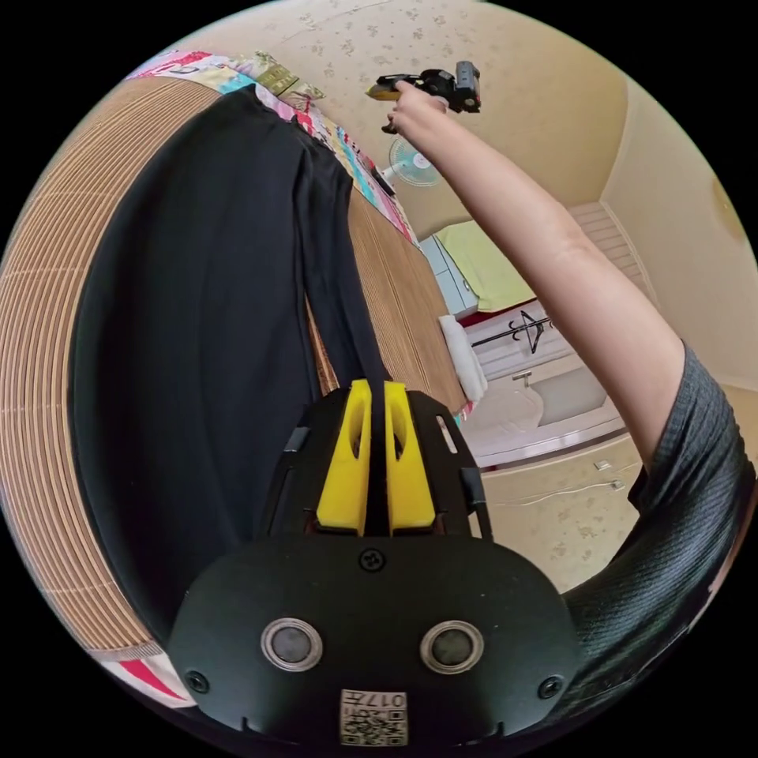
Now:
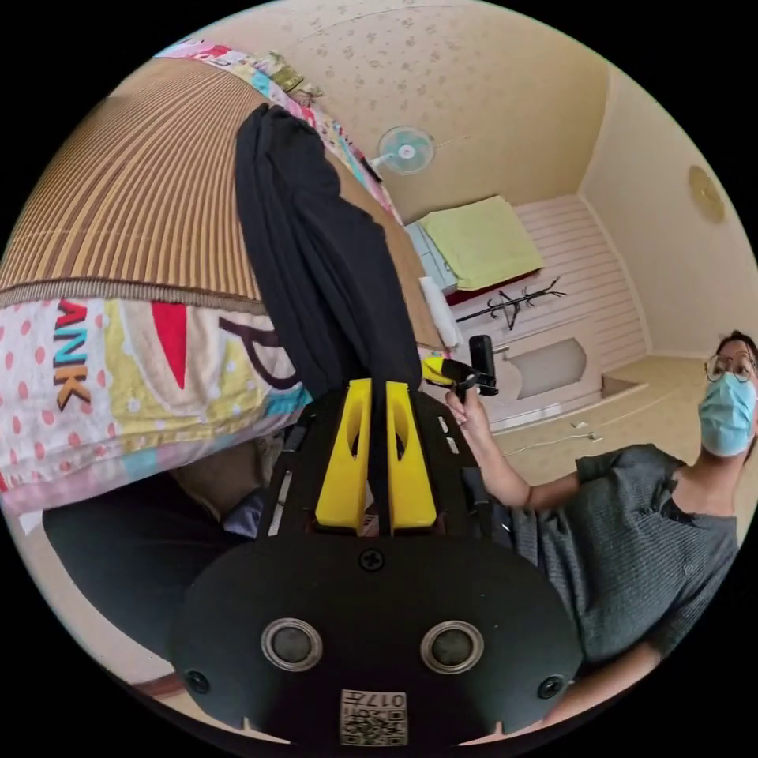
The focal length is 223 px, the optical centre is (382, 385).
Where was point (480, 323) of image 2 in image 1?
[501, 344]
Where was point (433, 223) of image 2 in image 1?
[452, 237]
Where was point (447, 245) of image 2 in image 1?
[466, 261]
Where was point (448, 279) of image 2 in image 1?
[467, 299]
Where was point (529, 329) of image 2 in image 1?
[551, 351]
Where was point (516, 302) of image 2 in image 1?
[539, 323]
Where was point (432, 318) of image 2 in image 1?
[453, 365]
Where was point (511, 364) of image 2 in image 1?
[532, 390]
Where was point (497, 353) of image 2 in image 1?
[518, 378]
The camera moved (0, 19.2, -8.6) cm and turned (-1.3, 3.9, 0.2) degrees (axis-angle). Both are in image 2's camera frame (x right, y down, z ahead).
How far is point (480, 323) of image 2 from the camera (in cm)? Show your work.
In image 1: (501, 344)
Lens distortion: too large to triangulate
Depth: about 199.6 cm
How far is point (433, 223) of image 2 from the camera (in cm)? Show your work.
In image 1: (452, 237)
Lens distortion: too large to triangulate
Depth: about 171.4 cm
